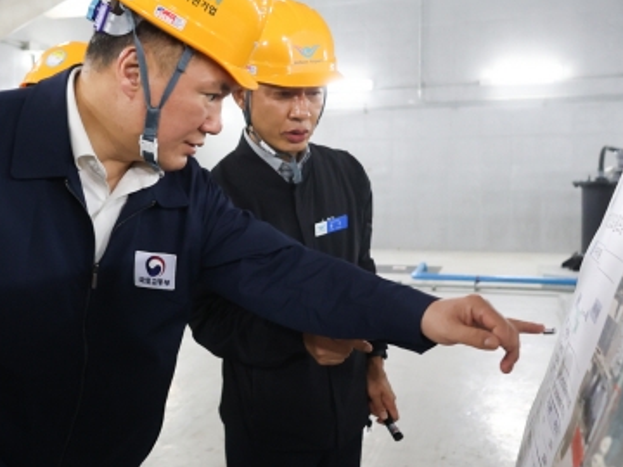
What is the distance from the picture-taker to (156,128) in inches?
44.8

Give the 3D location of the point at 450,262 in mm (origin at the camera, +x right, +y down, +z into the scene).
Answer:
(1960, 407, 9311)

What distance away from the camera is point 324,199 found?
172cm

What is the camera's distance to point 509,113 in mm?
10253

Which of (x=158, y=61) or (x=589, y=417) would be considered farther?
(x=158, y=61)

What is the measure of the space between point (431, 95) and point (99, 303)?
10.0 m

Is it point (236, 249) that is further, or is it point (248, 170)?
point (248, 170)

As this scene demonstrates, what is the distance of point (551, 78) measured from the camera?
10004mm

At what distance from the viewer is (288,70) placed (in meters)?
1.72

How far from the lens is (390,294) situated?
1.26 m

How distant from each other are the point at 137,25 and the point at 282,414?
0.88 meters

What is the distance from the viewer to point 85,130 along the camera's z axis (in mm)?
1173

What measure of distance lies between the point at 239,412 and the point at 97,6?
94 centimetres

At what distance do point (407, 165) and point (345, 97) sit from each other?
1.55 m

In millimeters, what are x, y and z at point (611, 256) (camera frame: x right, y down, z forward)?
(404, 32, 893)

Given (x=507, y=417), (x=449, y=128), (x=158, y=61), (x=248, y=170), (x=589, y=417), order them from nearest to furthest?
(x=589, y=417) < (x=158, y=61) < (x=248, y=170) < (x=507, y=417) < (x=449, y=128)

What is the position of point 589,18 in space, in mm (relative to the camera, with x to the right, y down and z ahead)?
(4045, -3135, 9780)

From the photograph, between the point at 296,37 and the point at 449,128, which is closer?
the point at 296,37

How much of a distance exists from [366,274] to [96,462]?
62 centimetres

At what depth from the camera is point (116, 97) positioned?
1.15 meters

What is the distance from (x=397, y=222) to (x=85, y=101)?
9.92 m

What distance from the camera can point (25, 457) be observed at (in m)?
1.12

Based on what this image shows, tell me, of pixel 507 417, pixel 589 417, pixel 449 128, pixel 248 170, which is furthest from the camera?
pixel 449 128
